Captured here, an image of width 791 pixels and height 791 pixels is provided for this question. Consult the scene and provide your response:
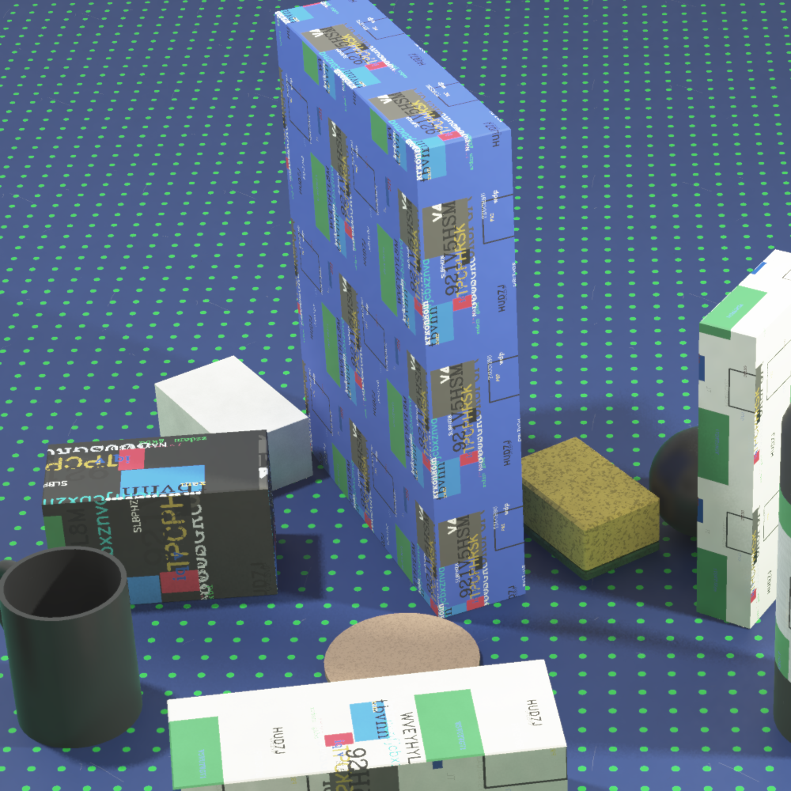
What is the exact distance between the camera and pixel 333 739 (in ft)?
4.455

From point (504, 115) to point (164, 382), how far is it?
513mm

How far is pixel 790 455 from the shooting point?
4.492ft

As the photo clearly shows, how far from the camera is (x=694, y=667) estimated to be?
1.517 m

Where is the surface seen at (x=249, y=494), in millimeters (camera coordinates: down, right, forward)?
(57, -84, 1559)

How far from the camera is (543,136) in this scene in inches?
82.60

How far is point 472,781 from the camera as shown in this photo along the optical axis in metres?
1.351

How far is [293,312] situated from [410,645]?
403 millimetres

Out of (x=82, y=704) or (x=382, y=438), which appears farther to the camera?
(x=382, y=438)

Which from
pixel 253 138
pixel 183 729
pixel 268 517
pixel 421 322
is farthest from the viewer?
pixel 253 138

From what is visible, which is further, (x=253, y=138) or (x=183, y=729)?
(x=253, y=138)

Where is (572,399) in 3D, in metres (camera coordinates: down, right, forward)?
(0.002, 0.115, 1.767)

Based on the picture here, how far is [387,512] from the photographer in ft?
5.278

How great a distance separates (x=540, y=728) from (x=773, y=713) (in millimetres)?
181

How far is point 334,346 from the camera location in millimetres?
1627

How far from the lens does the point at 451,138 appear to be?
1.421 meters

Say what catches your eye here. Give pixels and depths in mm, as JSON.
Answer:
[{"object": "box", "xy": [406, 297], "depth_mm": 1482}, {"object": "block", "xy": [237, 409], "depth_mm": 1694}]

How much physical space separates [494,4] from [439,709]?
1068mm
